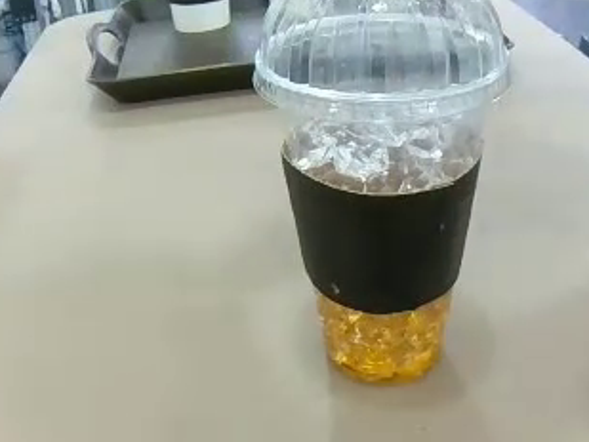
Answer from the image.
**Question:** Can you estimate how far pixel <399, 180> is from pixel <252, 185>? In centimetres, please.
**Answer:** 23.8 cm

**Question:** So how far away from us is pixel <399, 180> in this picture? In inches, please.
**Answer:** 9.1 in

